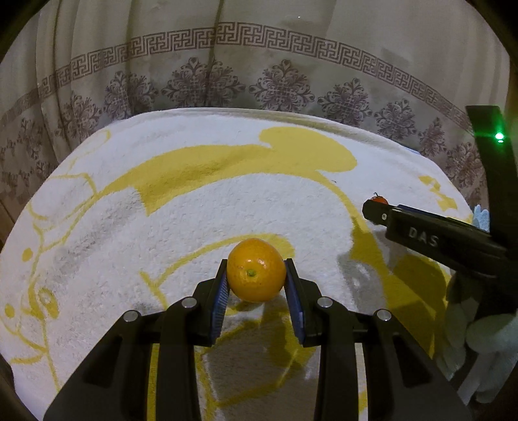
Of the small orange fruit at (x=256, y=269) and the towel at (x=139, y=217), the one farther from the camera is the towel.
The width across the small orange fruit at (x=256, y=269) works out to 3cm.
